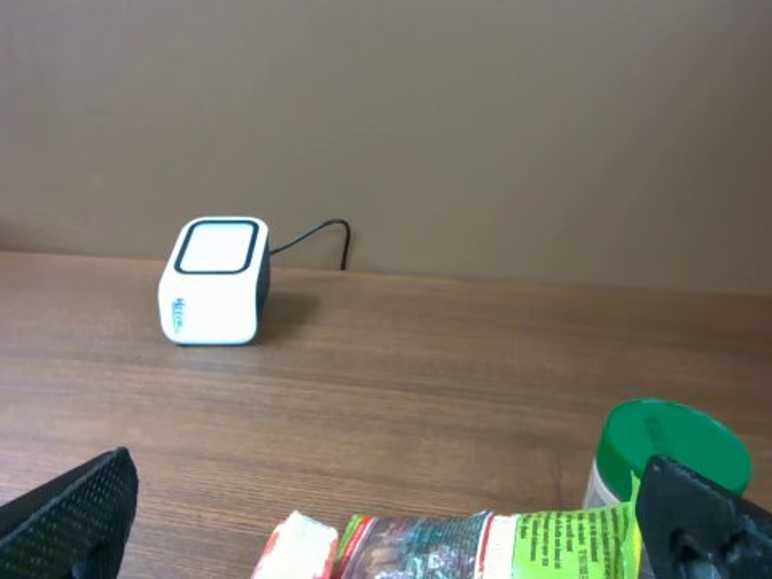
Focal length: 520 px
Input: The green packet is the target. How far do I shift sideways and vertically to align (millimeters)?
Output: right: 71 millimetres, down: 120 millimetres
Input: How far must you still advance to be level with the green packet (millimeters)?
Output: about 85 millimetres
